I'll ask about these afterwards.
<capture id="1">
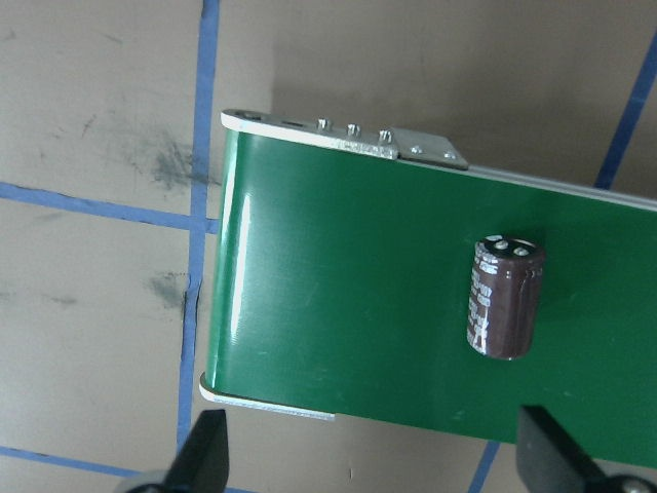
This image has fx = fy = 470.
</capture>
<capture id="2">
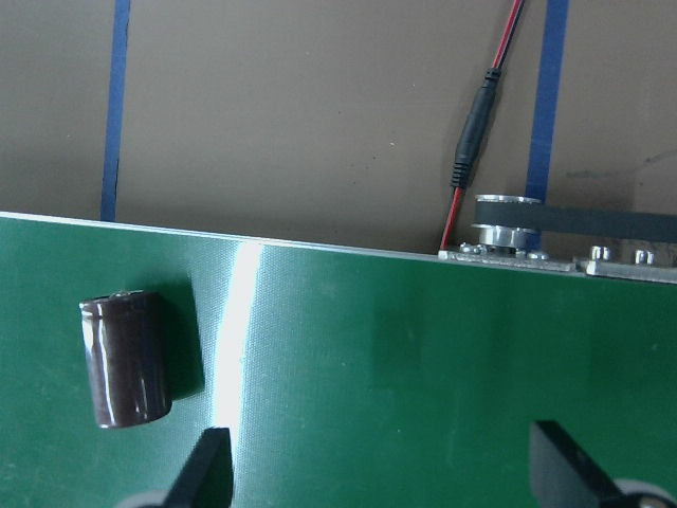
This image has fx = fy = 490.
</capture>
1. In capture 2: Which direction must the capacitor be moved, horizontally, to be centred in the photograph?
Right
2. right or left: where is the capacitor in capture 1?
Right
